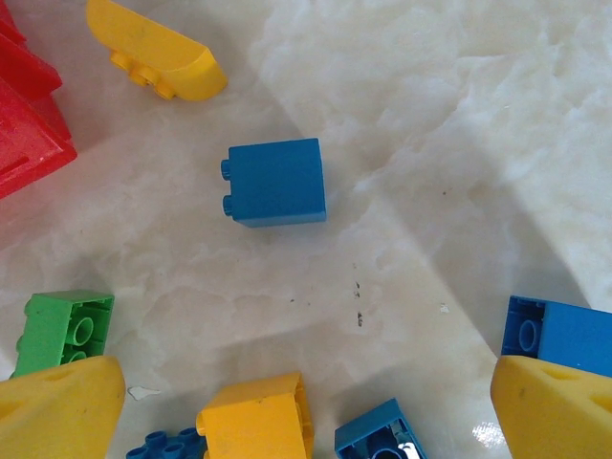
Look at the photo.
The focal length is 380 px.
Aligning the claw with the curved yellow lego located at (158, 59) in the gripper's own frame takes 0.07 meters to the left and 0.07 meters up.
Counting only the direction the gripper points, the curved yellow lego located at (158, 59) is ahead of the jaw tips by 0.11 meters.
